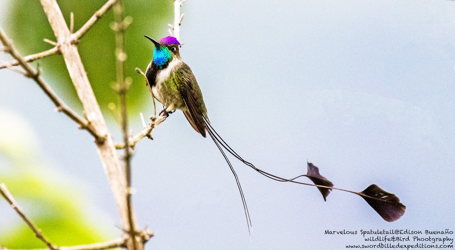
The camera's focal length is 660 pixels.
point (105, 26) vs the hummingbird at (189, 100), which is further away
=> Point (105, 26).
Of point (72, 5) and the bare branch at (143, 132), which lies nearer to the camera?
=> The bare branch at (143, 132).
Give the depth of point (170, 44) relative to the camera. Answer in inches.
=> 18.7in.
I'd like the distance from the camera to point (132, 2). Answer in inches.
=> 23.3in.
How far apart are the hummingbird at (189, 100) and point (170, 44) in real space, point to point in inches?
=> 1.7in.
